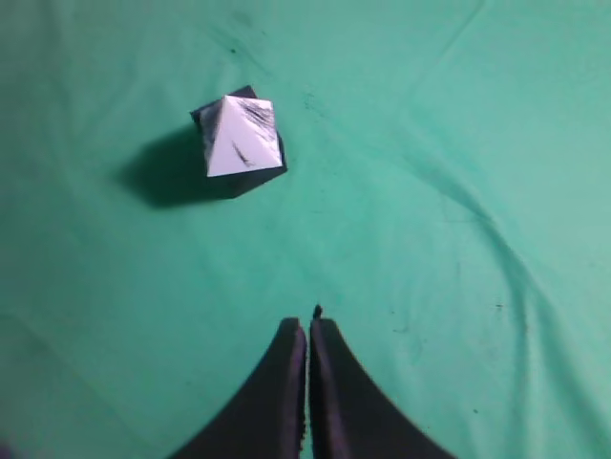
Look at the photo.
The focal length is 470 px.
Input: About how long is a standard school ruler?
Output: about 30 centimetres
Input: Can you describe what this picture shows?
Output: A small dark block with angled faces and a shiny, pale pinkish top sits on a wrinkled green surface, with the dark tips of a gripper at the bottom edge.
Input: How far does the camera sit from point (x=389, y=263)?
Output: 429 mm
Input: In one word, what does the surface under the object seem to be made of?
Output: cloth
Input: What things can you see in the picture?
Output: a faceted shiny block, cloth, gripper tips
